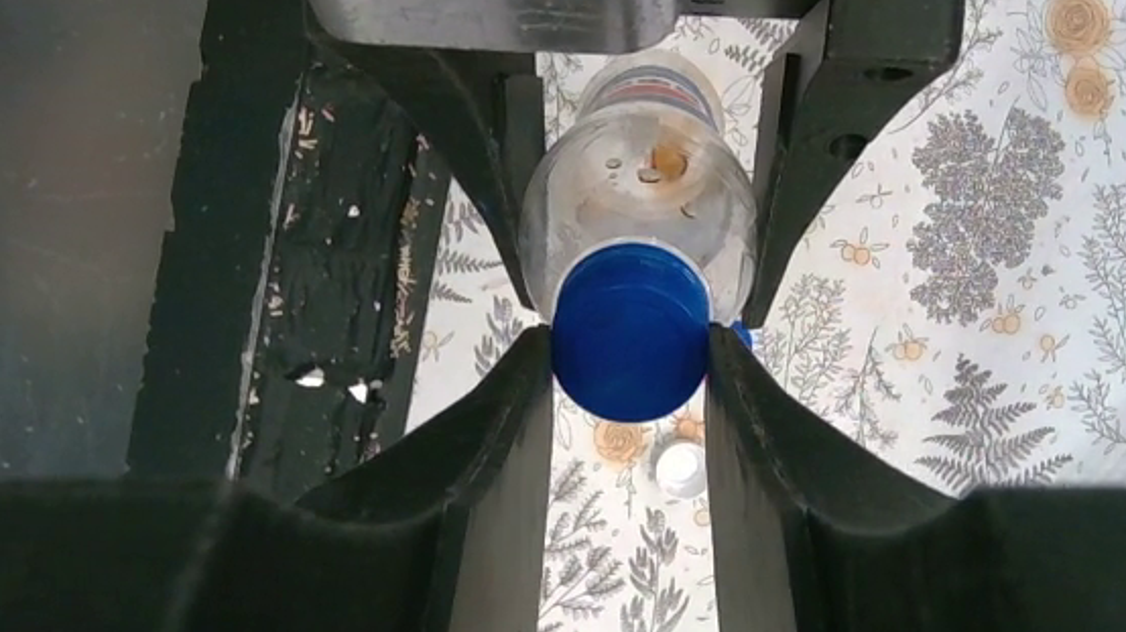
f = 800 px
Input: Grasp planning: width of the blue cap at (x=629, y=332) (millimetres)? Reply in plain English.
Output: To fit around the blue cap at (x=629, y=332), the fingers should spread 28 millimetres.
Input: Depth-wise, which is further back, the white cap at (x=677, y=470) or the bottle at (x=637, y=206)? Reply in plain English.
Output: Comparing the bottle at (x=637, y=206) and the white cap at (x=677, y=470), the more distant object is the white cap.
